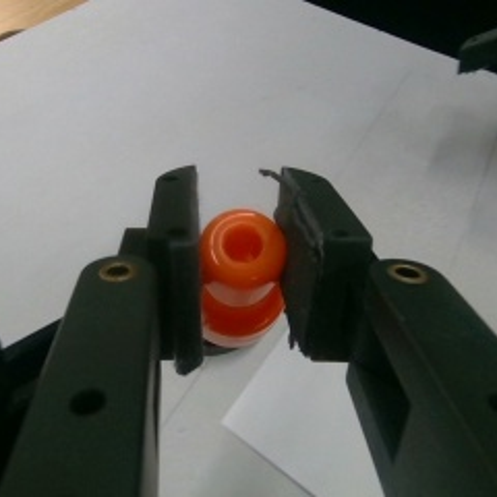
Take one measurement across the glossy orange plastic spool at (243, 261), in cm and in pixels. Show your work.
True span ≈ 3.4 cm
Edges: (243, 210), (243, 344)
Span in pixels = 344 − 210 = 134 px
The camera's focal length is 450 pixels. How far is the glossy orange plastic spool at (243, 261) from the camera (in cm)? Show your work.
Distance = focal length × true span ÷ span in pixels = 450 × 3.4 ÷ 134 = 11.4 cm
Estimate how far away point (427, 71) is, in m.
0.430
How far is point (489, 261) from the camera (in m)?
0.287
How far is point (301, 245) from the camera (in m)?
0.094
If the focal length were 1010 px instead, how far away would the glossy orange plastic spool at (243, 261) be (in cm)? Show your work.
Distance = focal length × true span ÷ span in pixels = 1010 × 3.4 ÷ 134 = 25.6 cm
